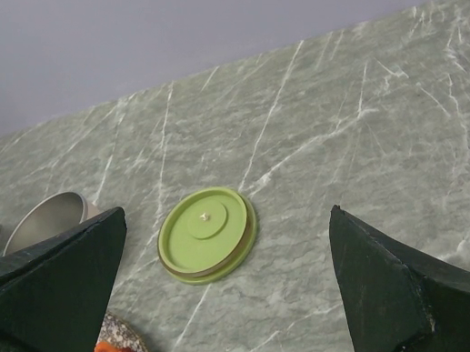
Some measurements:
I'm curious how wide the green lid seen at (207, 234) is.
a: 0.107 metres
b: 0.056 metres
a: 0.107 metres
